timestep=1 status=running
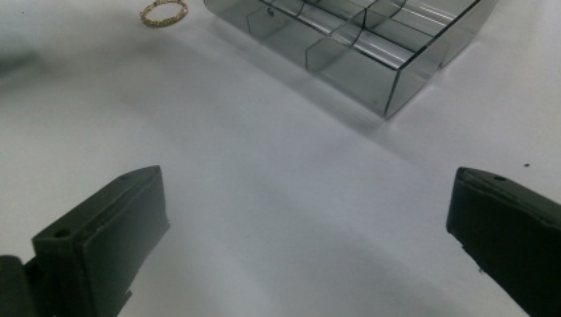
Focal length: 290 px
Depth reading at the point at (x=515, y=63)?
Maybe 19.1 cm.
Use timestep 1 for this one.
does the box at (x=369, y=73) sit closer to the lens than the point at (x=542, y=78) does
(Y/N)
Y
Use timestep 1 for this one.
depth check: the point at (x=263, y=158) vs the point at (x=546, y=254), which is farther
The point at (x=263, y=158) is the farther one.
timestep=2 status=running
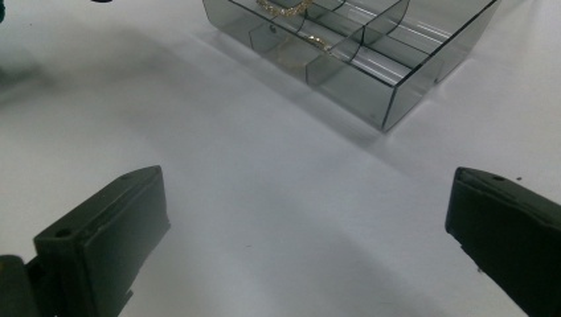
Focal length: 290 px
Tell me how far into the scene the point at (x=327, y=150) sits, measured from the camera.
The point at (x=327, y=150) sits about 17.9 cm away.
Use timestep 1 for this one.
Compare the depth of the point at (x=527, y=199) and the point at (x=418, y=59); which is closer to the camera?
The point at (x=527, y=199) is in front.
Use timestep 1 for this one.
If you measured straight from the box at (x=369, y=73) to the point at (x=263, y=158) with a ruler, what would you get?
It's about 7.5 cm.
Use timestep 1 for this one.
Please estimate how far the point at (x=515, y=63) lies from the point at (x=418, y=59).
approx 10.0 cm
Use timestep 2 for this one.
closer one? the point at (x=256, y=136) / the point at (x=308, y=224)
The nearer one is the point at (x=308, y=224).
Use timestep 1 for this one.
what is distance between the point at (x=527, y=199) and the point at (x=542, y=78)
Somewhere around 16.8 cm.
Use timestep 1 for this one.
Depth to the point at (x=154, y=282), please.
I'd say 13.9 cm.
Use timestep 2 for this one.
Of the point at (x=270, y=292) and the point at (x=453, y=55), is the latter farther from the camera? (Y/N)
Y
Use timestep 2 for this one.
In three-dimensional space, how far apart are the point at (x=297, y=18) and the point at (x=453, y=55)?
roughly 13.3 cm
